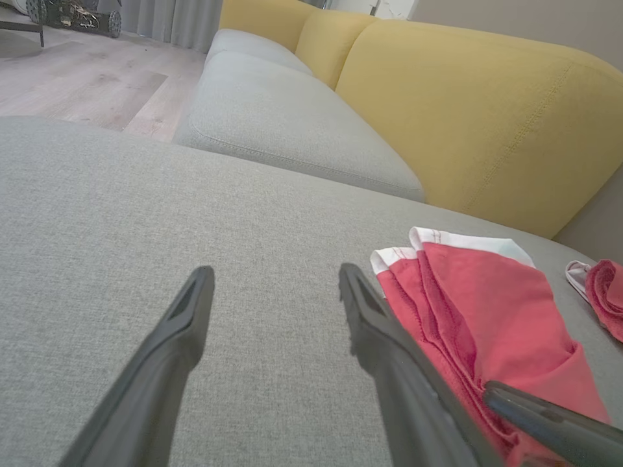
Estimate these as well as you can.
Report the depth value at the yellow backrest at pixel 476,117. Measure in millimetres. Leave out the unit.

728

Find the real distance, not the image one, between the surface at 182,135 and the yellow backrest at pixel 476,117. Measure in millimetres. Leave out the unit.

621

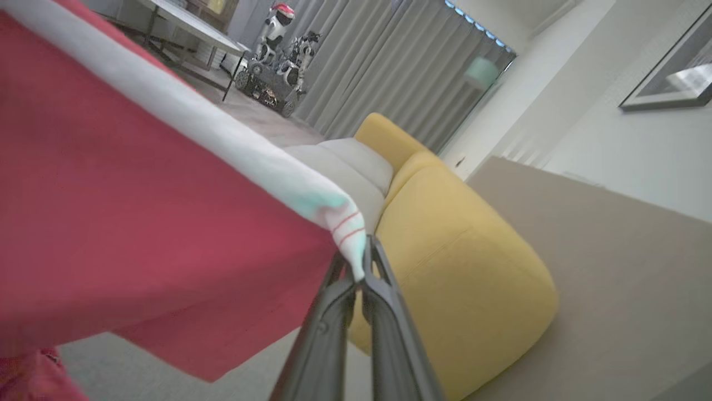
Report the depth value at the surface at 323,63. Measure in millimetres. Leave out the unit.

3491

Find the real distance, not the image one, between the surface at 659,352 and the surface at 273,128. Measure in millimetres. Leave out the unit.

2836

